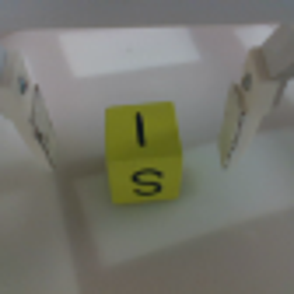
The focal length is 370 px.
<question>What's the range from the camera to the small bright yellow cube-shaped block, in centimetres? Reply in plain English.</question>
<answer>Close to 15.7 cm.</answer>
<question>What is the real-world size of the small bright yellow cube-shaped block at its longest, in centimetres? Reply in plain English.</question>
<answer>Around 4.4 cm long.</answer>
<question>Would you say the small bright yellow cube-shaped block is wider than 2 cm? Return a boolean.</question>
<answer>true</answer>
